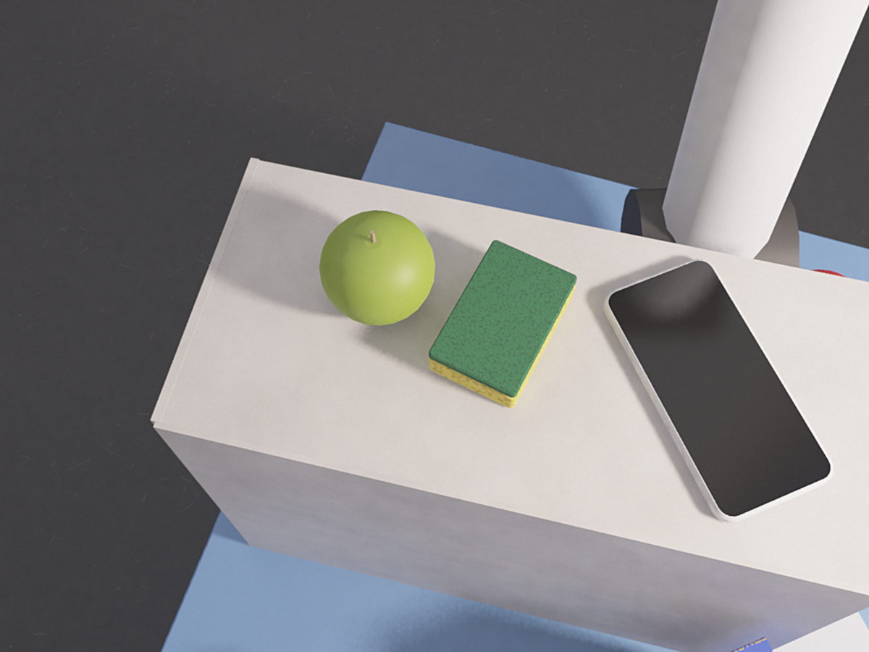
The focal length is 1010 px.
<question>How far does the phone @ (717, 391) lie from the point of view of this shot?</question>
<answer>Around 591 millimetres.</answer>
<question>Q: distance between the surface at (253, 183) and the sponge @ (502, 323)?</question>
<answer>I'd say 199 millimetres.</answer>
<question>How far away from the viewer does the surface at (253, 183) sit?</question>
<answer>The depth is 667 millimetres.</answer>
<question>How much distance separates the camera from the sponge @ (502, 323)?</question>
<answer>Around 594 millimetres.</answer>
